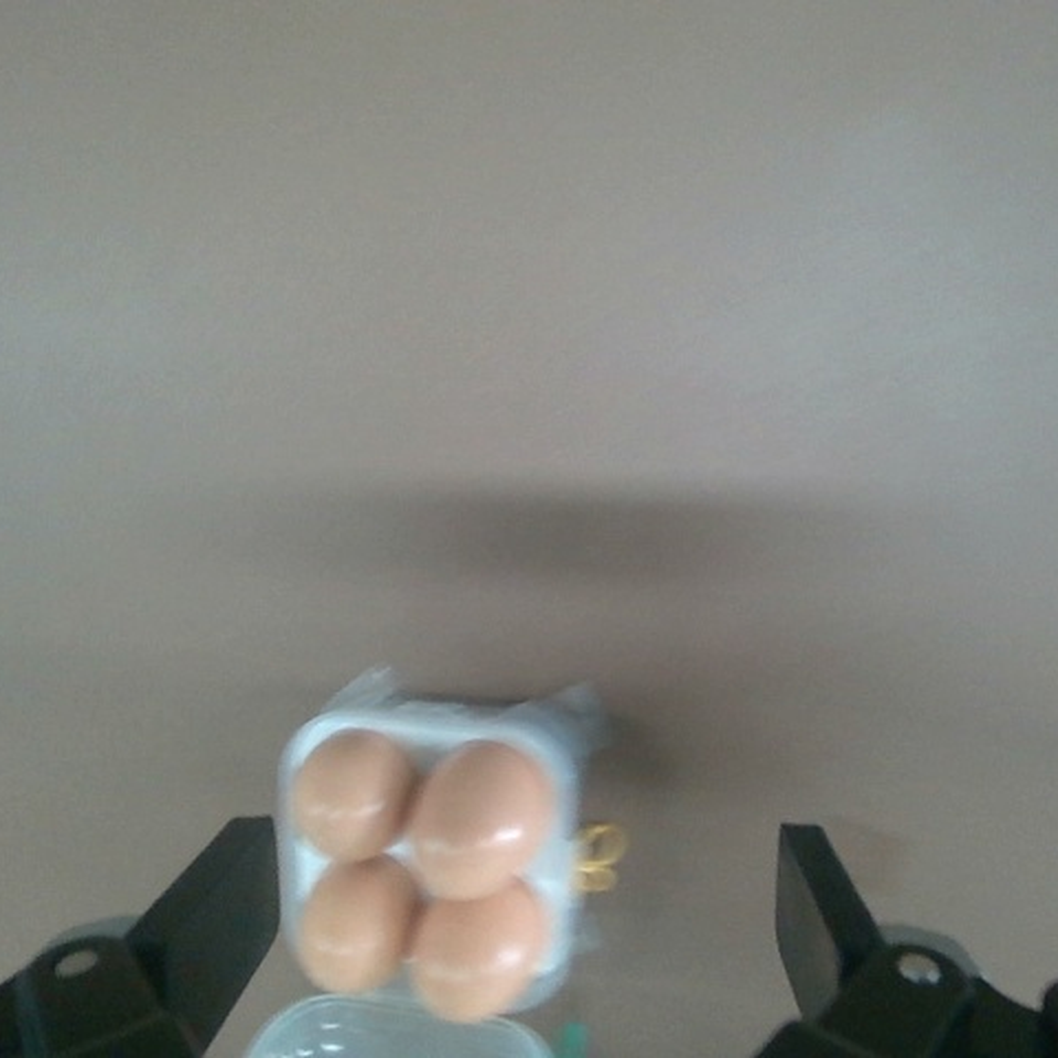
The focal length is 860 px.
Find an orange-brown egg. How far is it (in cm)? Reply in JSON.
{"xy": [353, 783], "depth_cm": 28.2}
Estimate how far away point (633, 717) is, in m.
0.311
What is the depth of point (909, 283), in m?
0.277
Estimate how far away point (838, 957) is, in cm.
11.3
